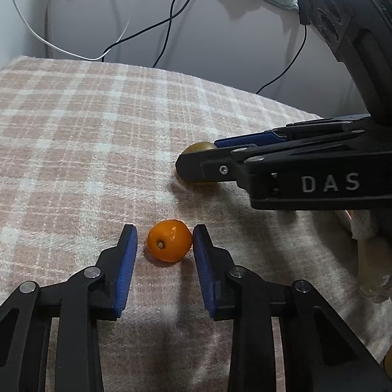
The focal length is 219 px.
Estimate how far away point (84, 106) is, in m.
0.187
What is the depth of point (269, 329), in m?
0.047
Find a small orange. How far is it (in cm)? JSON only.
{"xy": [169, 240], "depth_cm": 10.8}
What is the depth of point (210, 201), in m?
0.158
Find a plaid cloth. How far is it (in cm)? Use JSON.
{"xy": [45, 138], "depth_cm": 15.4}
